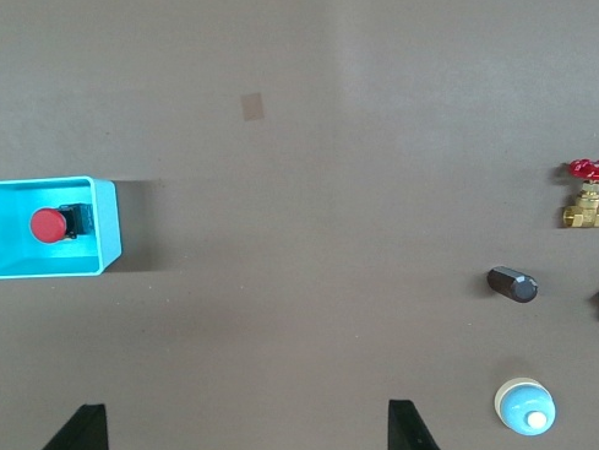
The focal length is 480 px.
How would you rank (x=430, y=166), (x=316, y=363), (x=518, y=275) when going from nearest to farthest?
(x=518, y=275) → (x=430, y=166) → (x=316, y=363)

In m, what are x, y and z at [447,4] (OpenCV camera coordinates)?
(0.160, -0.239, 0.523)

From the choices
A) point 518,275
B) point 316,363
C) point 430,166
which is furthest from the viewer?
point 316,363

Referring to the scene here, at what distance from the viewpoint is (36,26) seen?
21.35 inches

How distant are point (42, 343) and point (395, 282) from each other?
454mm

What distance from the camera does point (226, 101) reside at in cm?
54.6

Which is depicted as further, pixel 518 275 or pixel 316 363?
pixel 316 363

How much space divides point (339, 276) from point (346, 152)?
0.145m

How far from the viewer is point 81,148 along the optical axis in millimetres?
560

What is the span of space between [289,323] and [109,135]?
31.2 centimetres

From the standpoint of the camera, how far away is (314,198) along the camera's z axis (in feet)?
1.826

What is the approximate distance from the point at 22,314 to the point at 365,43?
0.535m

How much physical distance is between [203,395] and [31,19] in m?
0.498

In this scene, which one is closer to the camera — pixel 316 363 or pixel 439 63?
pixel 439 63

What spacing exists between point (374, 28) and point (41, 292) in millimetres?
512

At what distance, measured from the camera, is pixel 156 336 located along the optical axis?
58.6cm

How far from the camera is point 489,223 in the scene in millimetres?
553

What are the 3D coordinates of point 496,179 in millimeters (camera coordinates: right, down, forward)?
(223, -51, 546)

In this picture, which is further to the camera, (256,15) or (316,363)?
(316,363)

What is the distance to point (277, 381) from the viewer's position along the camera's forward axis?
58.8 centimetres

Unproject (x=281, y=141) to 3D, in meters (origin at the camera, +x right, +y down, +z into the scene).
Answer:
(-0.022, -0.096, 0.549)

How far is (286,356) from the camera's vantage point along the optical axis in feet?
1.913

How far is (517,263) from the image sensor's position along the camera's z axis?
55.8 cm
